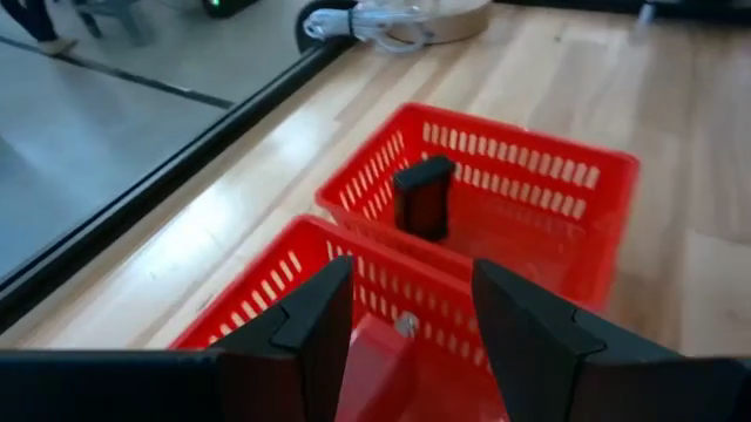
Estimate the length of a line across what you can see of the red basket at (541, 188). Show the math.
True size ≈ 15.9 cm
Edges: (342, 168), (621, 234)
Size in pixels = √((621 − 342)² + (234 − 168)²) = 287 px
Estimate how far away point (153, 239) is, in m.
0.307
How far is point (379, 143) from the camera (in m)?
0.264
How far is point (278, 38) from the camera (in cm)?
258.7
